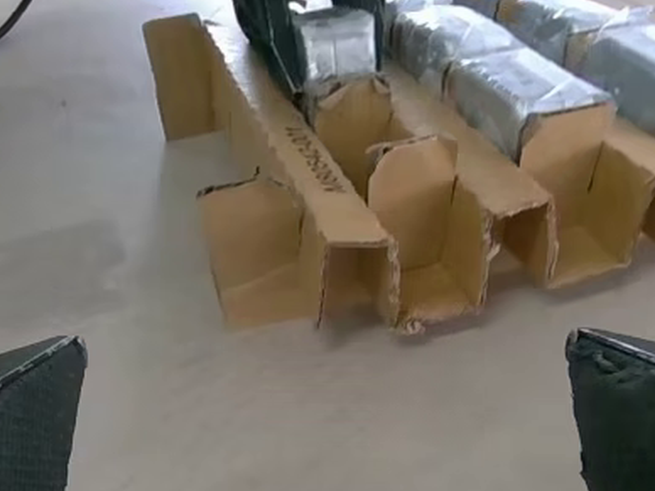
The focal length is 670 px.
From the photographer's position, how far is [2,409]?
0.068 metres

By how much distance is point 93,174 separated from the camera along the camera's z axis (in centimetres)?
27.5

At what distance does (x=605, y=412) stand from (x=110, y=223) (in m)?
0.196

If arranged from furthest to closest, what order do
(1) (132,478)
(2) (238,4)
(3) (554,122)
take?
(2) (238,4) → (3) (554,122) → (1) (132,478)

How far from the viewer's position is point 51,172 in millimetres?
277

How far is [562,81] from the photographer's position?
8.20 inches

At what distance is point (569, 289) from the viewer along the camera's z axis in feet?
0.668

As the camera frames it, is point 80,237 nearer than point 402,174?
No

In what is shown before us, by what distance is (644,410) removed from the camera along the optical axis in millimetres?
80

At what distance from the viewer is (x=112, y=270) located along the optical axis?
0.721 ft

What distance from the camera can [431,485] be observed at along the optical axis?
14.6 centimetres

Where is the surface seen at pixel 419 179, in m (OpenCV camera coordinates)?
(0.024, -0.017, 0.186)

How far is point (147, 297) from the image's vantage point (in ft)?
0.682

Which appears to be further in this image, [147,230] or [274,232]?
[147,230]

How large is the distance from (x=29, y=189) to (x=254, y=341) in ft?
0.447

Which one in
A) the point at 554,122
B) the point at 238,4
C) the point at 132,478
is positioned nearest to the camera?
the point at 132,478

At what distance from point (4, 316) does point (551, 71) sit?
186mm

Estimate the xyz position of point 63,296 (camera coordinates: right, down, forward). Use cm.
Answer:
(-8.6, 1.6, 21.0)

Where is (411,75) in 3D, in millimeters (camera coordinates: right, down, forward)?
(30, -63, 259)

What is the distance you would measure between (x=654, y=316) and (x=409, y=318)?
6.7cm

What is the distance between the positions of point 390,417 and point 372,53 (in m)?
0.126

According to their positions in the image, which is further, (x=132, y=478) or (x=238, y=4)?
(x=238, y=4)

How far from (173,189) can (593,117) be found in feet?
0.490
